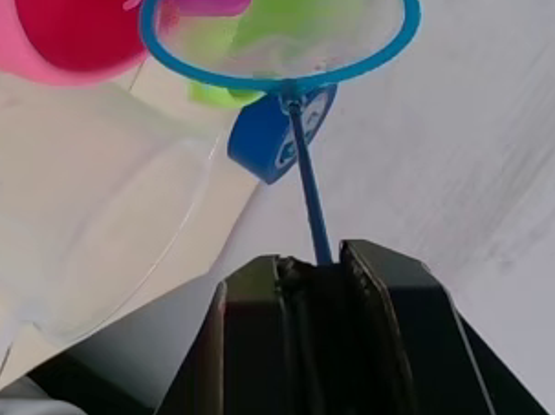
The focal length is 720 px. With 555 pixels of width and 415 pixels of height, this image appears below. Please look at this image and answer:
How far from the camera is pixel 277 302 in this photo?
0.072m

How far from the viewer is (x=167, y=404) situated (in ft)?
0.215

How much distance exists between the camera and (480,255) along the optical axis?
0.815 meters

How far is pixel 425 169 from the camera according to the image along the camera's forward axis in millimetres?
819

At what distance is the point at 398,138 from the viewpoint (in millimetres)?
824

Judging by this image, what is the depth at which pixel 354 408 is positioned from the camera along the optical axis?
68mm

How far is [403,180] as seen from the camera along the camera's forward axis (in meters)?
0.831

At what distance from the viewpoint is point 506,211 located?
79.5cm
